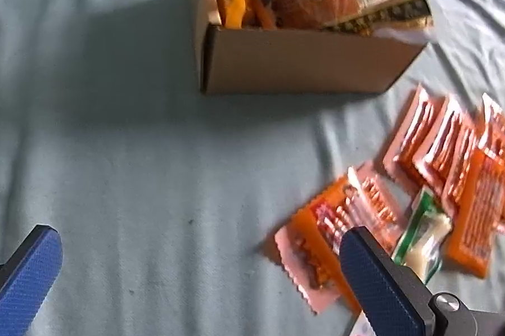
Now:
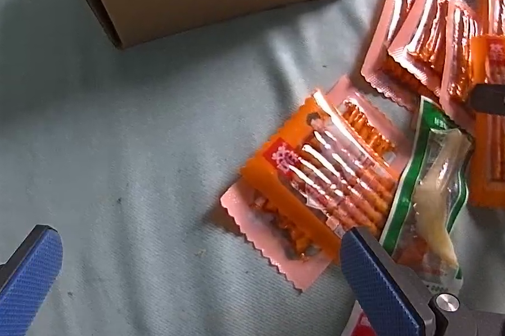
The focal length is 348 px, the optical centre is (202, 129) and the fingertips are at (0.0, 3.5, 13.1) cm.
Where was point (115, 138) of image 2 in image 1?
[192, 169]
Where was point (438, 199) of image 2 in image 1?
[422, 262]
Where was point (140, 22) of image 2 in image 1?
[230, 79]
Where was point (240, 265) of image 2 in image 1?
[277, 287]
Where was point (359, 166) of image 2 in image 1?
[371, 229]
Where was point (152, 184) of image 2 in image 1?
[219, 212]
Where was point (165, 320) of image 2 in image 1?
[213, 324]
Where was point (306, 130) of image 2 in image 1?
[341, 196]
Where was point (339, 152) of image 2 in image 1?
[360, 216]
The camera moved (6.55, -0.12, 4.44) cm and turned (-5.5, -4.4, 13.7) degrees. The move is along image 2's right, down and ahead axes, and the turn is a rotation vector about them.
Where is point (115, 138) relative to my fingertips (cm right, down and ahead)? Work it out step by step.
In image 1: (192, 169)
Lens distortion: small
With the camera's turn undone = (192, 169) rotated by (5.5, 4.4, -13.7) degrees = (224, 134)
Shift in x = 224 - 115 = 109 px
Pixels from centre = 224 - 202 = 22 px
Depth = (focal length * move right - pixels from centre * move ahead) / shift = (348 * 6.55 - 22 * 4.44) / 109 = (2279.4 - 97.68) / 109 = 2181.72 / 109 = 20.0 cm
Right of the camera = (x - centre x) * depth / focal length = (115 - 202) * 20.0 / 348 = -5.0 cm
Down from the camera = (y - centre y) * depth / focal length = (138 - 129) * 20.0 / 348 = 0.5 cm
Offset = (right, down, depth) - fingertips = (-5.0, 0.5, 20.0) - (0.0, 3.5, 13.1) = (-5.0, -3.0, 6.9) cm
Would closing now pinch that exact spot? no
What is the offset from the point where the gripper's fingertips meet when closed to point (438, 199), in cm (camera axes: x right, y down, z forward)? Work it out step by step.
In image 1: (422, 262)
Lens distortion: too large to triangulate
Estimated depth: about 15.3 cm
Right of the camera: about 12.8 cm
Down from the camera: about 3.8 cm
Offset = (right, down, depth) - fingertips = (12.8, 3.8, 15.3) - (0.0, 3.5, 13.1) = (12.8, 0.3, 2.2) cm
Would closing now pinch that exact spot? no
